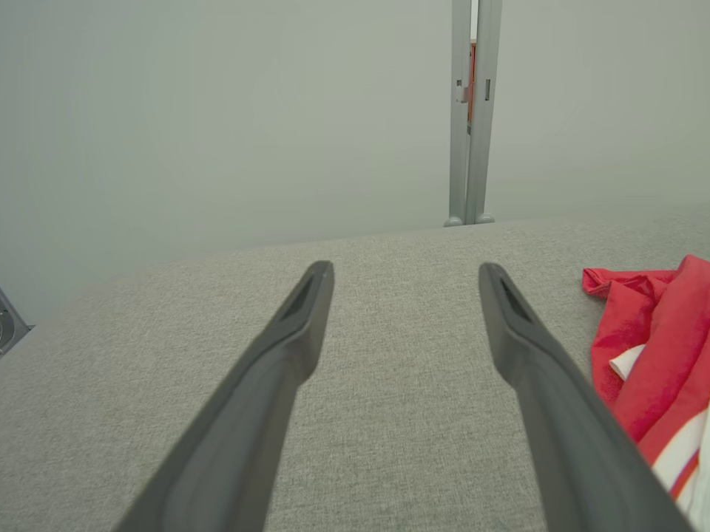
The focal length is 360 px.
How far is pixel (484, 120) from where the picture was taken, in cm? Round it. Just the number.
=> 63
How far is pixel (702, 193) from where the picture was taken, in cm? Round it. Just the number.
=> 70
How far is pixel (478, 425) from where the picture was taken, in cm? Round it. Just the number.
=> 21
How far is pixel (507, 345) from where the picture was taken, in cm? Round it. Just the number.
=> 8
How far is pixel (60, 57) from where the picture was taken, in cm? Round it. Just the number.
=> 59
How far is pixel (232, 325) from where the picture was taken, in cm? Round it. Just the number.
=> 31
